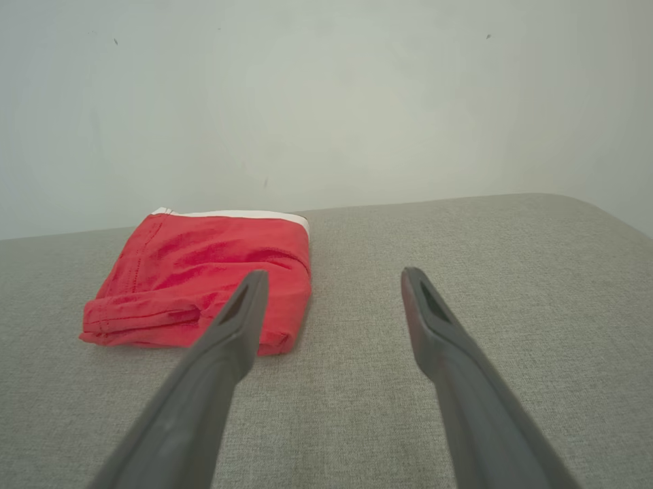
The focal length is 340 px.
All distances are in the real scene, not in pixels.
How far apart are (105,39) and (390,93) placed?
47.0 cm

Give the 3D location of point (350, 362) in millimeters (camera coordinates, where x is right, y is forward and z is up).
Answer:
(17, 222, -81)

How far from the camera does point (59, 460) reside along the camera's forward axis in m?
0.187

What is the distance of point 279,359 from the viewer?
0.756ft

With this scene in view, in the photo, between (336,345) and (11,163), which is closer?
(336,345)

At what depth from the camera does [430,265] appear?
1.018 ft

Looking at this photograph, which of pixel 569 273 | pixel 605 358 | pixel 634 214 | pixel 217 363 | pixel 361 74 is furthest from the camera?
pixel 634 214

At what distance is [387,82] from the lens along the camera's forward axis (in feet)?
1.876

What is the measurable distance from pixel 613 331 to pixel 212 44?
2.111 ft

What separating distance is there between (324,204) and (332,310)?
41.6 centimetres

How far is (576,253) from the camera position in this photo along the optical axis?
309mm

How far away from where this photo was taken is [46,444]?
196mm

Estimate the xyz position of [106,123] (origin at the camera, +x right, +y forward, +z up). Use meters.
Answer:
(-0.388, 0.619, 0.213)

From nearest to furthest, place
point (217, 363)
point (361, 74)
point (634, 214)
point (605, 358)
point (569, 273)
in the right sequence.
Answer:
point (217, 363) < point (605, 358) < point (569, 273) < point (361, 74) < point (634, 214)

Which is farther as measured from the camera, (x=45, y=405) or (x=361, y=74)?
(x=361, y=74)

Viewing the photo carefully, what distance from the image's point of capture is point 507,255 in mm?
314

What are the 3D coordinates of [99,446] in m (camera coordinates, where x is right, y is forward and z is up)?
(-0.135, 0.191, -0.120)

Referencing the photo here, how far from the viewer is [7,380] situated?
24.0 cm

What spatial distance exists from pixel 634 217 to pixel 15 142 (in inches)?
47.90

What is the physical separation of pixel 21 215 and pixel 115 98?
0.337m

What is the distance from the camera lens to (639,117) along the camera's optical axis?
563 mm

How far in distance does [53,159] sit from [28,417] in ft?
1.973
